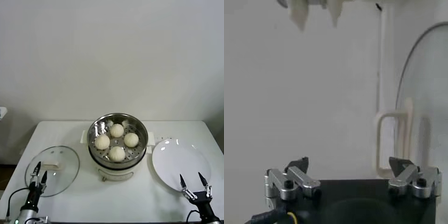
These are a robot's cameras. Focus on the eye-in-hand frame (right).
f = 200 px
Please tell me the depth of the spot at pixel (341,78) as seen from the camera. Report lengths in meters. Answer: 0.603 m
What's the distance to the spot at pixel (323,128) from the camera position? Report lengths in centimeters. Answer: 62.0 cm
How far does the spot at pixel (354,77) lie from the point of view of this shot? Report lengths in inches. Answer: 23.7 in
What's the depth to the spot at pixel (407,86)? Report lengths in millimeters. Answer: 332 mm
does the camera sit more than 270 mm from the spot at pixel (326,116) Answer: yes
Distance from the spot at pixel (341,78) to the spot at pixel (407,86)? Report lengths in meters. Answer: 0.295 m
